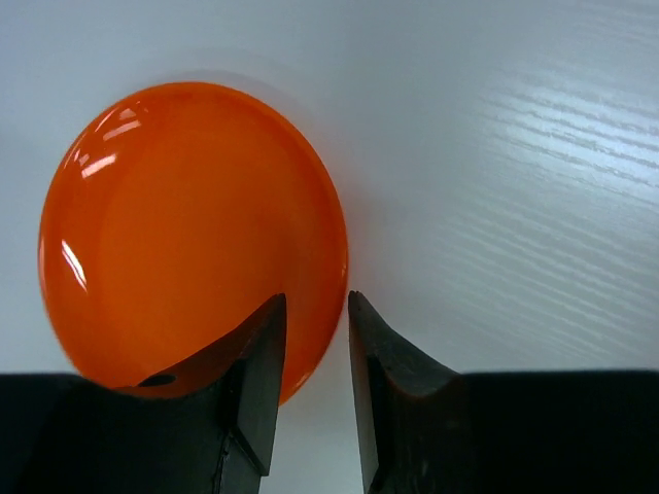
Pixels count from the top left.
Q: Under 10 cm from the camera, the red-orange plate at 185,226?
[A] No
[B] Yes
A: A
